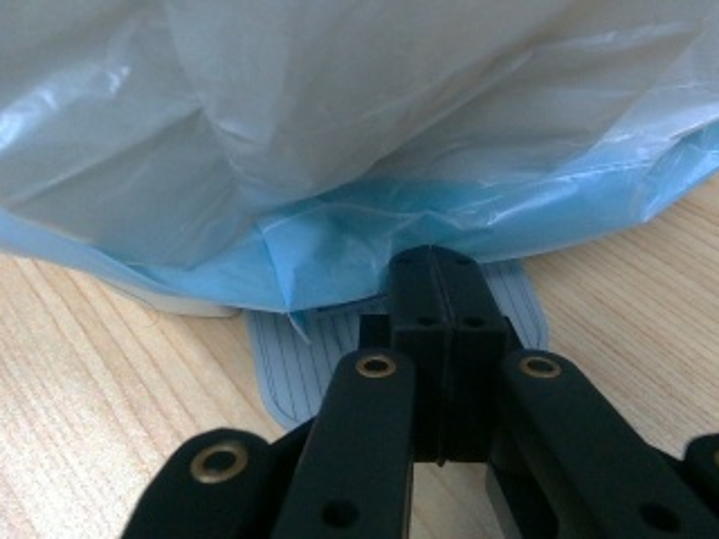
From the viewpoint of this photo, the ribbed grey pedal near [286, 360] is 4.3 inches away.
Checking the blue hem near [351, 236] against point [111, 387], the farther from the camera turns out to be point [111, 387].
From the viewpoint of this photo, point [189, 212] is 3.1 inches away.
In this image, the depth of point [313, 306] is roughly 3.6 inches.
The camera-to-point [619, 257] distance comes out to 5.4 inches.
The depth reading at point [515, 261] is 5.3 inches.
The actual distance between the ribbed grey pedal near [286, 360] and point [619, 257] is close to 3.8 inches.
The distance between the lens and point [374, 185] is 4.1 inches.
